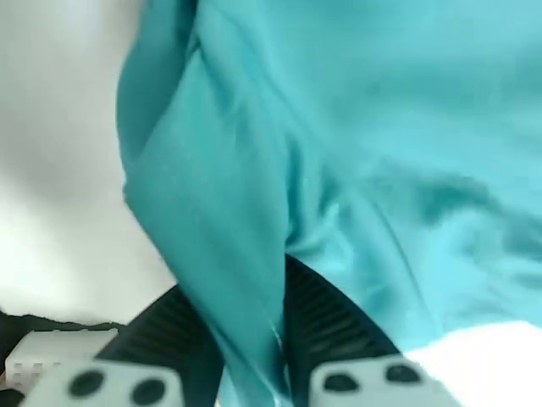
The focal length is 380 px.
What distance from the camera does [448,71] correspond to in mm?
110

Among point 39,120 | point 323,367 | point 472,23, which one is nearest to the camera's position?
point 323,367

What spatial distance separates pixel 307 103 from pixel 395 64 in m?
0.027

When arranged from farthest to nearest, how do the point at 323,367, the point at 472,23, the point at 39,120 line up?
the point at 39,120, the point at 472,23, the point at 323,367

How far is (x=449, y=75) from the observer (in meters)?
0.111

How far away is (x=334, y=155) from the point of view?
0.123m

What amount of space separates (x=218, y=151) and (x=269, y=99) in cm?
2.2

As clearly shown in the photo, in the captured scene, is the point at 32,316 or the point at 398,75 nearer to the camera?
the point at 398,75

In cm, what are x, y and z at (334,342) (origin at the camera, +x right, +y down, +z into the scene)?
(1.6, 3.3, 8.8)

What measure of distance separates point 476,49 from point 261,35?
0.060 metres

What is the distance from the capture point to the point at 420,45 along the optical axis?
0.349 feet

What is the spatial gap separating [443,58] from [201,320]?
0.318 ft

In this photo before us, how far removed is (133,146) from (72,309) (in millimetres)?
107

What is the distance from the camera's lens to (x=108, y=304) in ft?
0.597

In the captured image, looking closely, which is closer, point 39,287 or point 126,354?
point 126,354

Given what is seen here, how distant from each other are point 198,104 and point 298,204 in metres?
0.046

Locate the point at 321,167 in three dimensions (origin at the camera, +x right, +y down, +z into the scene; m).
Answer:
(0.018, -0.010, 0.125)

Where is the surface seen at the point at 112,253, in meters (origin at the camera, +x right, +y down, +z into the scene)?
(-0.066, 0.024, 0.164)

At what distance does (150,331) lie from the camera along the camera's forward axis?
3.55 inches

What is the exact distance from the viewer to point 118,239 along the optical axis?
0.160m

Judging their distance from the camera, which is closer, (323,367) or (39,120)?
(323,367)

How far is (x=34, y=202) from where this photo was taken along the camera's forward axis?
0.503ft

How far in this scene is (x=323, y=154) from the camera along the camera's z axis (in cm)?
12.3
